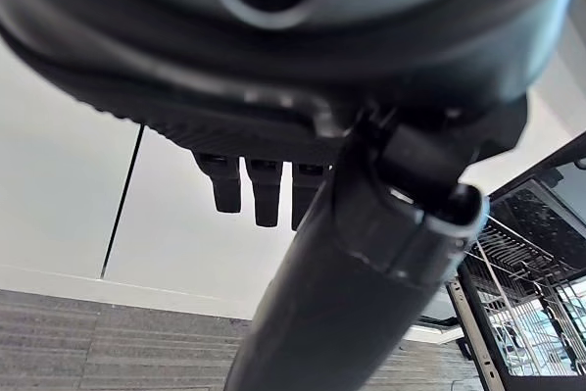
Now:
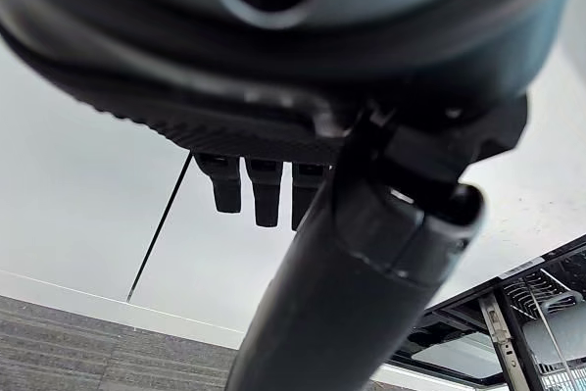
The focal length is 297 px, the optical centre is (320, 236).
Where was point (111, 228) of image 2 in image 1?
[76, 205]
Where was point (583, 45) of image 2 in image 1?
hidden
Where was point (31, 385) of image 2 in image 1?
[19, 365]
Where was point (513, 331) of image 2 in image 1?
[461, 271]
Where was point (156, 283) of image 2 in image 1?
[129, 257]
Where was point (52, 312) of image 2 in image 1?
[27, 296]
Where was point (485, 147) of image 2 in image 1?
on the gripper
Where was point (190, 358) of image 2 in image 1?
[173, 327]
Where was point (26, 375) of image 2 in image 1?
[12, 357]
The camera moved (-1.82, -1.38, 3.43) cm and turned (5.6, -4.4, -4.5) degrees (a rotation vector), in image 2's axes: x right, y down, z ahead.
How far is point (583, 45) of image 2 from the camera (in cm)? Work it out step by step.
In image 1: hidden, so can't triangulate
Depth ~ 19.6 cm
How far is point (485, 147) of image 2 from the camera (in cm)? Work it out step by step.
In image 1: it moves with the camera, so can't triangulate
Depth ~ 6.0 cm
